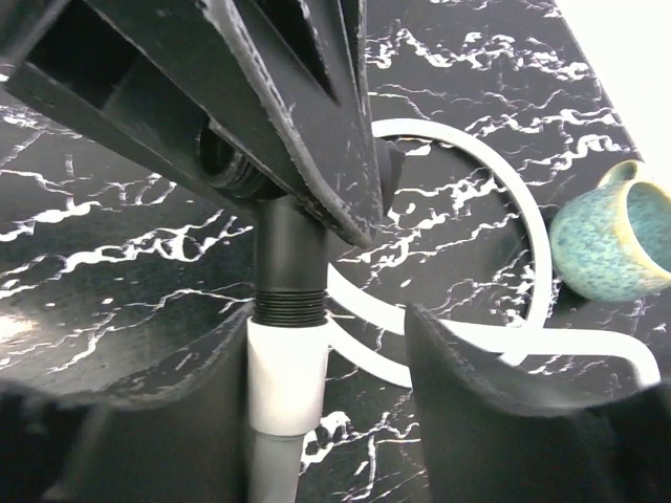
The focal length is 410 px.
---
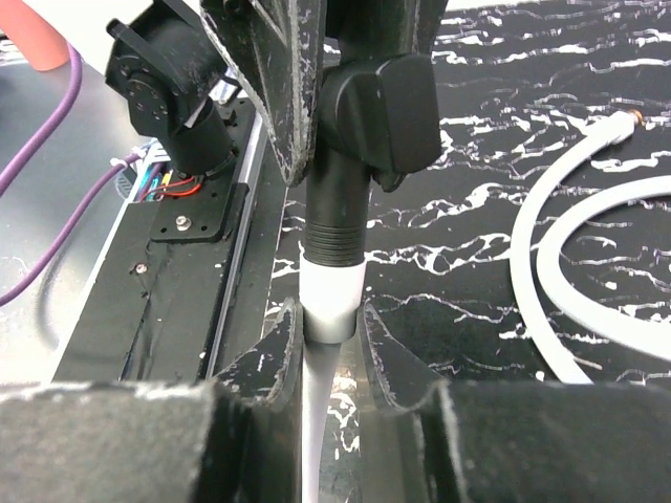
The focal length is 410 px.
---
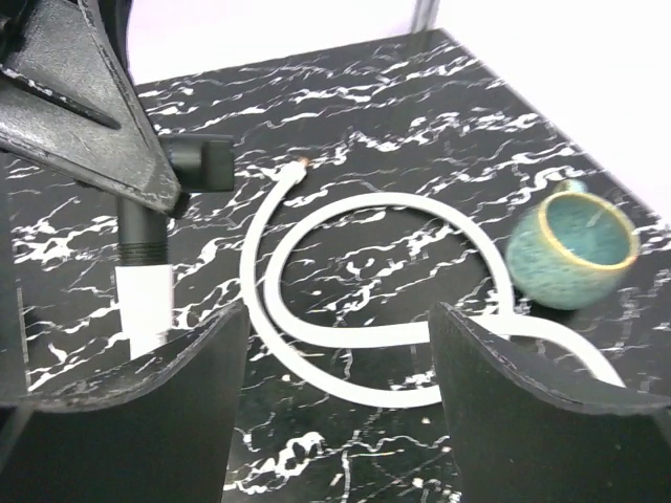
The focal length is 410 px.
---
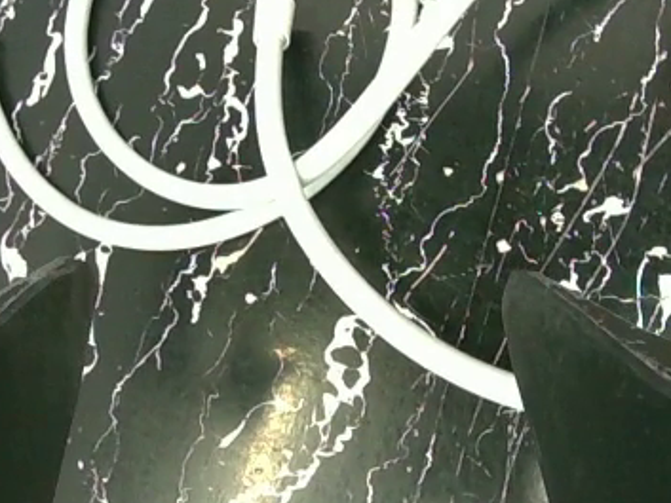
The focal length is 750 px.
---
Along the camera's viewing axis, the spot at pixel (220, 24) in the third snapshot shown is 23.5 inches out.
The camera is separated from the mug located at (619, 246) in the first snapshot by 13.0 inches.
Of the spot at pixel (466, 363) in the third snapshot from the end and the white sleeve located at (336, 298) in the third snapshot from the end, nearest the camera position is the white sleeve located at (336, 298) in the third snapshot from the end.
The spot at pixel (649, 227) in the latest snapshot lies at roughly 14.4 inches from the camera.
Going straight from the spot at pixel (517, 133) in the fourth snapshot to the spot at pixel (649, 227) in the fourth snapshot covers 3.1 inches.
